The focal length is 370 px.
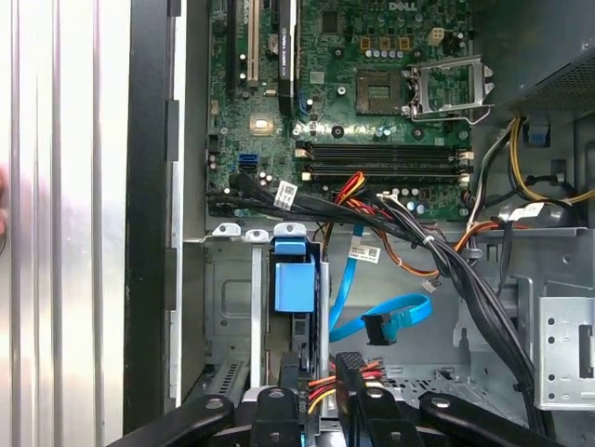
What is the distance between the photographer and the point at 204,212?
340 millimetres

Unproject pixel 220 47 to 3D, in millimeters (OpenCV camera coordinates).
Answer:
(-70, -169, 345)

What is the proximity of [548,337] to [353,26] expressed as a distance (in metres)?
0.302

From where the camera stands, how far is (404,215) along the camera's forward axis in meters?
0.288

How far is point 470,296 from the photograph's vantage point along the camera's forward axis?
0.814ft

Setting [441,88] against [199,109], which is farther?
[441,88]

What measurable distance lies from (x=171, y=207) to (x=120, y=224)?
200mm

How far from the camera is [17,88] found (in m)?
0.358

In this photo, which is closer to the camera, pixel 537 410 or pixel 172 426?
pixel 172 426

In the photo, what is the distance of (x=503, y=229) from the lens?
29.9 centimetres

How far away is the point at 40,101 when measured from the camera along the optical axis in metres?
0.358

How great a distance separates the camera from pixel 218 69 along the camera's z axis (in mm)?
344

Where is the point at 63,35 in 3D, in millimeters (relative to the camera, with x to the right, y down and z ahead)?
(-228, -189, 360)

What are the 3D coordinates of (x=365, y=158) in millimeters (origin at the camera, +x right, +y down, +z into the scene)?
(64, -62, 335)

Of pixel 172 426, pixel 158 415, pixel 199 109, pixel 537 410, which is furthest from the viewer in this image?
pixel 199 109

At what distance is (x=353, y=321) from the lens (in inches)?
9.90

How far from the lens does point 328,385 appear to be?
0.201 meters

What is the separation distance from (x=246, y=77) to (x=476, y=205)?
0.785ft

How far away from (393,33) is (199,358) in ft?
1.132

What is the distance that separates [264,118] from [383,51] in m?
0.126

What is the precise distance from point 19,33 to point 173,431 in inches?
17.02

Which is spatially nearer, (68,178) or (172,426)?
(172,426)

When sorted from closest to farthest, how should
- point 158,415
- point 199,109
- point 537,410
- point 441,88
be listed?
point 158,415, point 537,410, point 199,109, point 441,88
